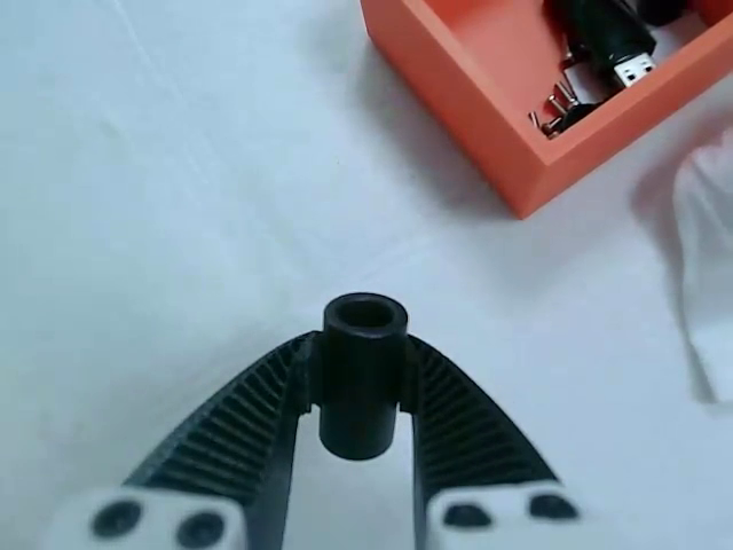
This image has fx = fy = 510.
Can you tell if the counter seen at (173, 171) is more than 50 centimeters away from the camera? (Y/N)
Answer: N.
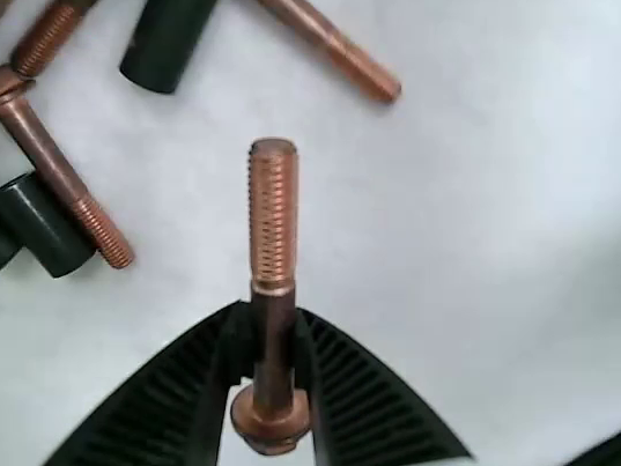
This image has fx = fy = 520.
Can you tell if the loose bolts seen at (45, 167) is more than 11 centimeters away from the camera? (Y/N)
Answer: Y.
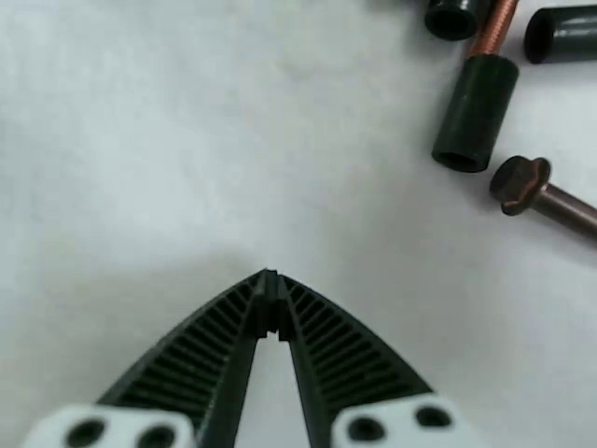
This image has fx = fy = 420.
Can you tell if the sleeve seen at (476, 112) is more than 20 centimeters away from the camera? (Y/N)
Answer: N.
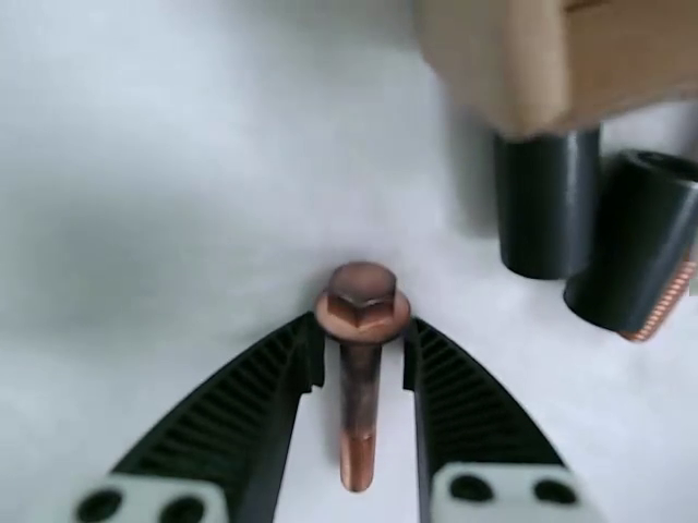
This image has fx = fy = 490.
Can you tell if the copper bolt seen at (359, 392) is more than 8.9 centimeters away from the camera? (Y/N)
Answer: Y.
